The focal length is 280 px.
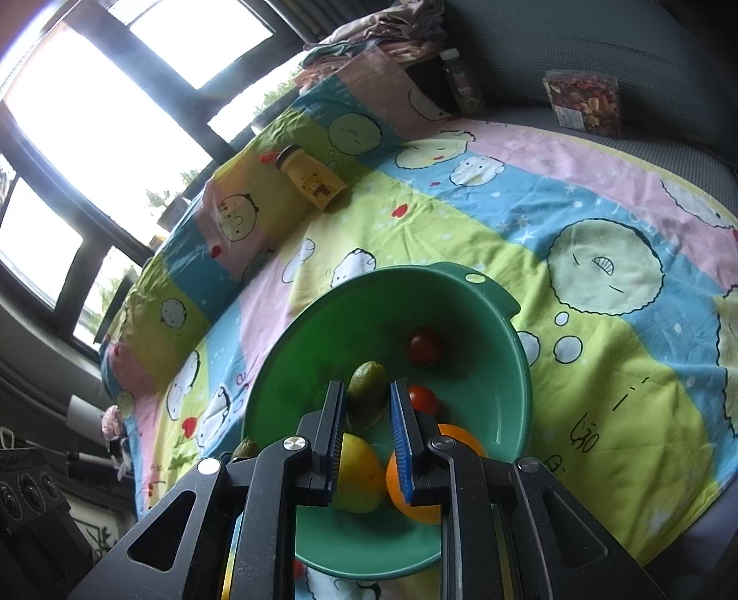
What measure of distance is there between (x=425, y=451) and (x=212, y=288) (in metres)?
0.592

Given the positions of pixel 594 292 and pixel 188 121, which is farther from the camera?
pixel 188 121

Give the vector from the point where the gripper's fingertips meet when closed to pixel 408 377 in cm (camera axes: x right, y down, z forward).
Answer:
(3.3, 1.3, 9.8)

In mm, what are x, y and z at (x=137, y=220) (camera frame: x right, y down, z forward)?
(-1040, -435, 928)

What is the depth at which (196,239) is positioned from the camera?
20.17 inches

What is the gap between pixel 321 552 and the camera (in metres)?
0.125

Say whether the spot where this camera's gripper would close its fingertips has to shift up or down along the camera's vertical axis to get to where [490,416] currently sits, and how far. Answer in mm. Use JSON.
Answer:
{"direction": "down", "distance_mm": 30}

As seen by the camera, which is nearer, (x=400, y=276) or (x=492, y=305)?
(x=492, y=305)

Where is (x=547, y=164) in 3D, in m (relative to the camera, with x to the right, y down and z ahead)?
(0.230, -0.192, 0.270)

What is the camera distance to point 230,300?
1.794ft

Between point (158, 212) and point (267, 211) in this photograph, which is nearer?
point (267, 211)

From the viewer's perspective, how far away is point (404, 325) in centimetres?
22.8

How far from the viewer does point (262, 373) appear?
217mm

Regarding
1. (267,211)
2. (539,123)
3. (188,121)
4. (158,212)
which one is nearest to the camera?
(539,123)

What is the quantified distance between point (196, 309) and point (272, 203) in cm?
28.8

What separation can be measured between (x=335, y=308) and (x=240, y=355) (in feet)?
0.773

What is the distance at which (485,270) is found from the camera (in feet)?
0.785

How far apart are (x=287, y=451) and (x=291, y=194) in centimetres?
51.8

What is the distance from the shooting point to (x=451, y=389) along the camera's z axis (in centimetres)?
20.1

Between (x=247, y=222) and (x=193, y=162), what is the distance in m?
0.834

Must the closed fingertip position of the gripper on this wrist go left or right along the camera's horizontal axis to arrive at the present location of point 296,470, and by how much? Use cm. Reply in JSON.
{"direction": "left", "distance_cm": 2.1}

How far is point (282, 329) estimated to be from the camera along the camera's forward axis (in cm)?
33.2

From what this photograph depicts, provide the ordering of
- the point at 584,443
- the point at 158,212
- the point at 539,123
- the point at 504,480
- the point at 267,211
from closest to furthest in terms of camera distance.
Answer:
the point at 504,480, the point at 584,443, the point at 539,123, the point at 267,211, the point at 158,212

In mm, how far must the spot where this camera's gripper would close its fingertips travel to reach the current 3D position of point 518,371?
70

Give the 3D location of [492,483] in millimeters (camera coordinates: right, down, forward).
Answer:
(35, 46, 63)

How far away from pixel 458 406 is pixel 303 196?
1.525ft

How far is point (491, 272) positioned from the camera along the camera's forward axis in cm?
23.3
